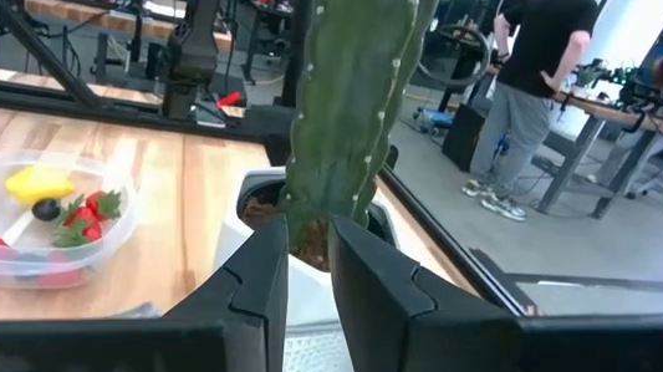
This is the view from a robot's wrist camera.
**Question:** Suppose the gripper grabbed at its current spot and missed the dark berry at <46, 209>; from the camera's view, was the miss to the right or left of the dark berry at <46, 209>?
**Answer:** right

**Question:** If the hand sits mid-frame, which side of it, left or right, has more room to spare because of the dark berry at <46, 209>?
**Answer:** right

